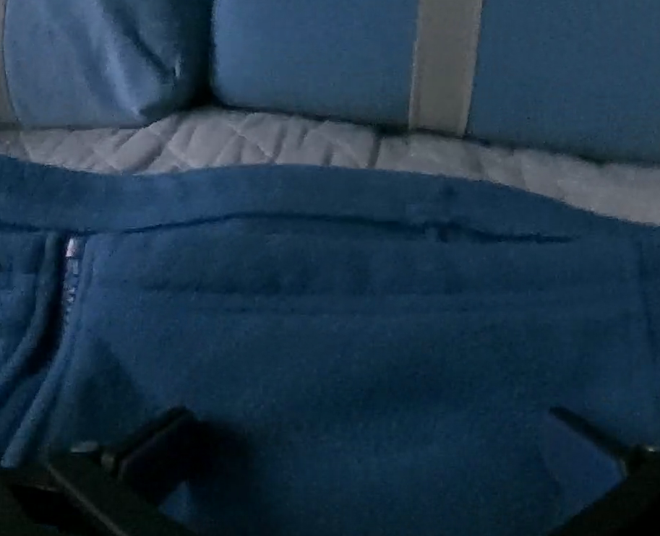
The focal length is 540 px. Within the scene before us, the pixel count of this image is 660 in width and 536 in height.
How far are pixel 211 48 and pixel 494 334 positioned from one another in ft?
1.15

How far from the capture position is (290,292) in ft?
0.48

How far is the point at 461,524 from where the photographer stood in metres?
0.12

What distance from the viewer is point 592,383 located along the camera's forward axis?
0.427ft

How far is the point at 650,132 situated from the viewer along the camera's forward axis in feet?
1.11

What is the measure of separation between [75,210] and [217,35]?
275mm

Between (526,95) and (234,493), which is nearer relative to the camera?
(234,493)

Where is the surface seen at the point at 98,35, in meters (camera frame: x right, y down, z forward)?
(-0.183, -0.181, 0.365)

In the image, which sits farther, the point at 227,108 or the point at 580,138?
the point at 227,108

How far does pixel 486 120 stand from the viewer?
36.4cm

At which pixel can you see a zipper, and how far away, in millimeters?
[67, 274], 153 millimeters

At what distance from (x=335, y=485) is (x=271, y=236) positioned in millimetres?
70

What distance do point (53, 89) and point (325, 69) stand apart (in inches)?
8.99

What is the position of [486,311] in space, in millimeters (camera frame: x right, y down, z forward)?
(42, 12, 142)

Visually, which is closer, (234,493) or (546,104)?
(234,493)

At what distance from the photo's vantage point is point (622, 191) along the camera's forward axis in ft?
1.06

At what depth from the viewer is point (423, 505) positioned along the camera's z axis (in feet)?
0.39

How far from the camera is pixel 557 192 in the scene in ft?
1.06
